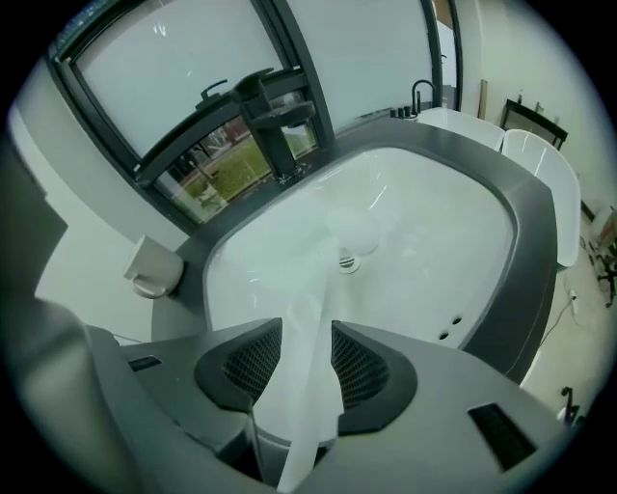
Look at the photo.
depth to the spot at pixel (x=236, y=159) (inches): 29.3
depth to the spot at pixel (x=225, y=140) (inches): 25.1
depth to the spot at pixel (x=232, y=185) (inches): 32.8
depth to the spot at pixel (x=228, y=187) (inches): 32.6
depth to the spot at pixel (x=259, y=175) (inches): 34.9
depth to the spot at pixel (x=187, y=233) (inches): 29.7
